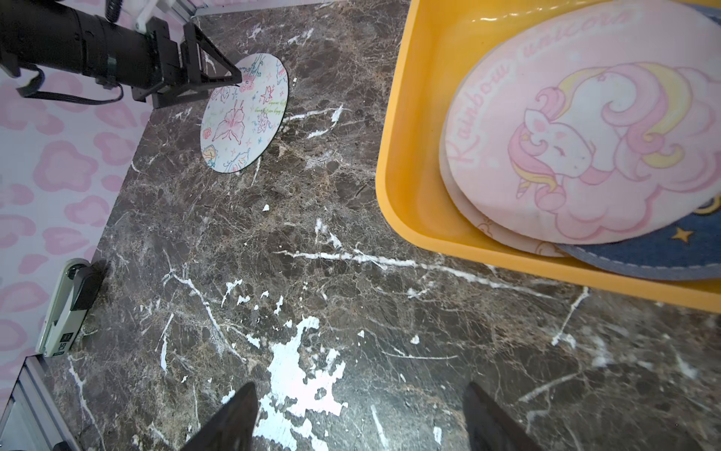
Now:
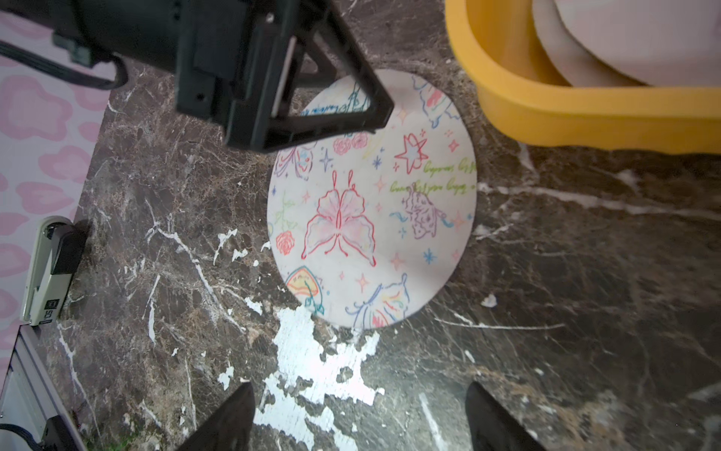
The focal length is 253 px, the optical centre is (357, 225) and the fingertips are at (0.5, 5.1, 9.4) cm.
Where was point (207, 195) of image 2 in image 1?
[218, 251]
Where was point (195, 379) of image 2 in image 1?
[201, 401]
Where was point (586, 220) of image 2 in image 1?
[469, 289]
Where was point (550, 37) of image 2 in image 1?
[446, 179]
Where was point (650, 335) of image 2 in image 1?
[501, 362]
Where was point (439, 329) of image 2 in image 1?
[384, 359]
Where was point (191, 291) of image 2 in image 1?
[201, 328]
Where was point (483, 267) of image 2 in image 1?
[412, 317]
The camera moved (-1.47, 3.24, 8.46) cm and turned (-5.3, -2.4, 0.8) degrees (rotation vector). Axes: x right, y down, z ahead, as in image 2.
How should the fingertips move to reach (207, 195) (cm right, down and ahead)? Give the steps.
In image 1: (218, 251)
Lens distortion: small, but non-square pixels can throw off triangulation
Depth ~ 27.0 cm
Right of the camera ~ -16.0 cm
Down from the camera ~ -3.0 cm
Offset = (right, down, depth) - fingertips = (-16.0, -3.0, 27.0) - (0.5, 5.1, 9.4) = (-16.5, -8.1, 17.6) cm
If I closed now, would that point be between the fingertips? no
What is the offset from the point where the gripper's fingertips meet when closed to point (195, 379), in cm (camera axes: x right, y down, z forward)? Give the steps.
In image 1: (201, 401)
Lens distortion: small
With the camera's turn undone = (201, 401) rotated by (5.3, 2.4, -0.8) degrees = (226, 367)
Parallax in x = 226 - 195 = 31 px
Pixels from centre = 226 - 357 = -131 px
Depth = (focal length * move right - pixels from centre * move ahead) / parallax = (253 * (-1.47) - (-131) * 8.46) / 31 = (-371.91 - (-1108.26)) / 31 = 736.35 / 31 = 23.8 cm
Right of the camera ~ -15.3 cm
Down from the camera ~ 13.5 cm
Offset = (right, down, depth) - fingertips = (-15.3, 13.5, 23.8) - (0.5, 5.1, 9.4) = (-15.8, 8.4, 14.4) cm
If I closed now, would that point be between the fingertips? no
